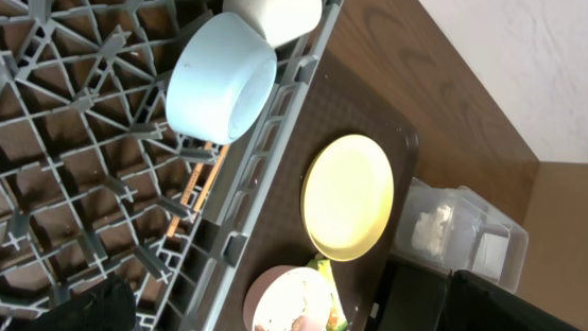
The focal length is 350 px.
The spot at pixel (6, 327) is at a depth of 282 mm.
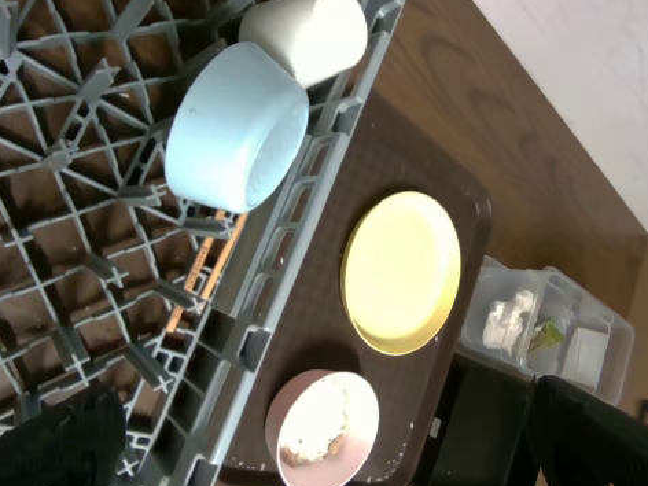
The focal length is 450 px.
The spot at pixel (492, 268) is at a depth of 600 mm.
